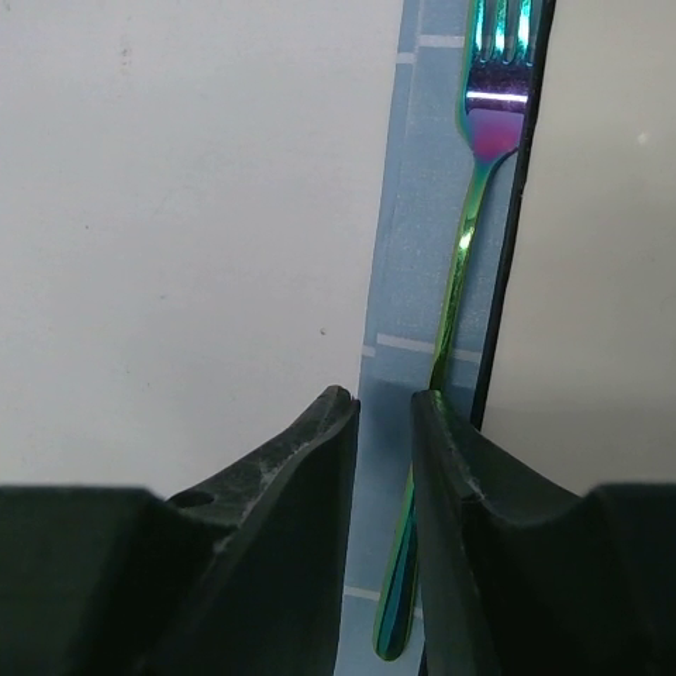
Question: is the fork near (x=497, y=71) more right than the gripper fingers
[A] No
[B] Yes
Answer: [B] Yes

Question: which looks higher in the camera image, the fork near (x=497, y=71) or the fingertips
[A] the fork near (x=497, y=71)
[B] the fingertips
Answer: [A] the fork near (x=497, y=71)

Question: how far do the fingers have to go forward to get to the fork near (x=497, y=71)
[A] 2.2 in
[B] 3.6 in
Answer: [A] 2.2 in

